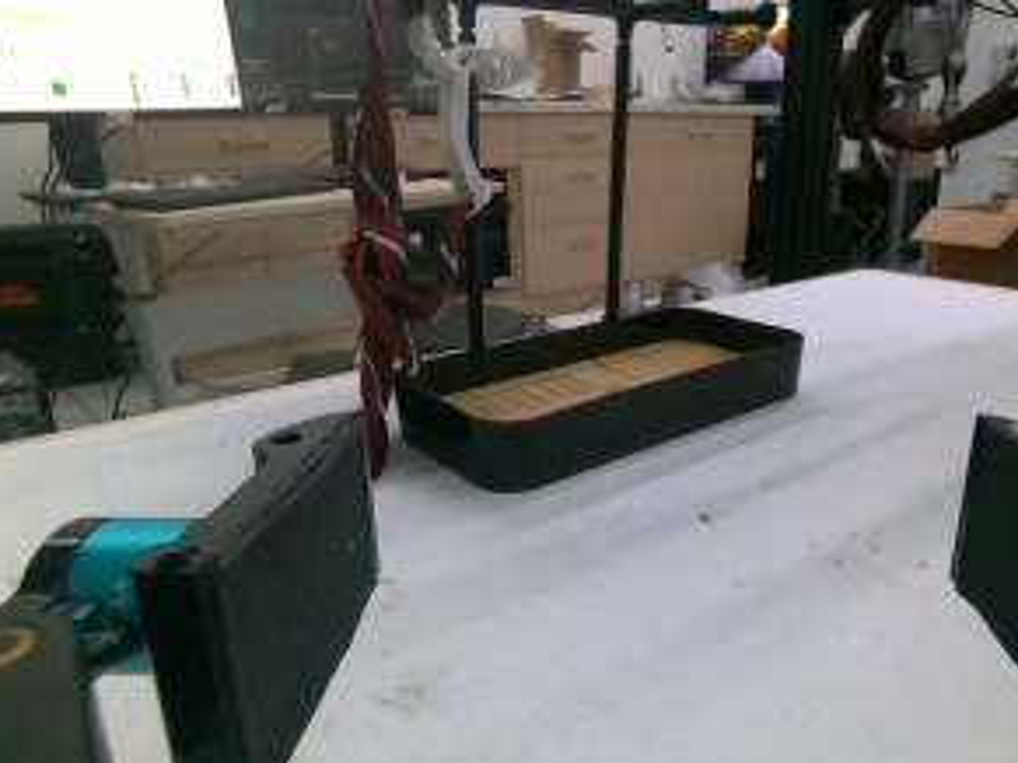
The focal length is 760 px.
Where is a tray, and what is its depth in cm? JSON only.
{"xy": [547, 376], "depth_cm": 40.7}
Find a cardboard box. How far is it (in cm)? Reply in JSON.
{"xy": [1009, 239], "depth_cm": 206.9}
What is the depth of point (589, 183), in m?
3.017
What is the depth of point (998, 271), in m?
2.100
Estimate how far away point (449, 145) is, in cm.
29.7
